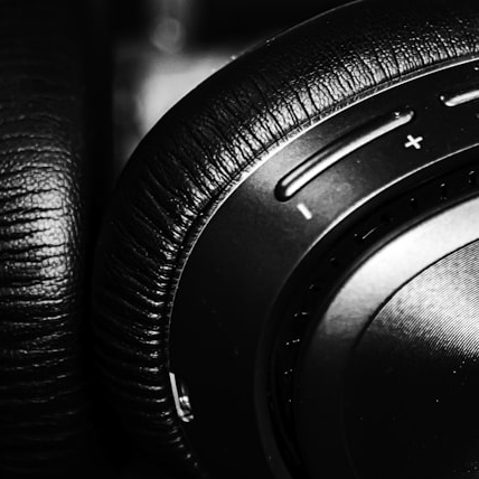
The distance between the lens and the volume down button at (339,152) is 19.0 cm.
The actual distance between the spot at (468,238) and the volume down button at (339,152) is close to 1.8 cm.
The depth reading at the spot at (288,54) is 19.5 cm.
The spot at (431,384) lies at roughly 19.5 cm from the camera.
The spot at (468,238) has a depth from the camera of 19.1 cm.
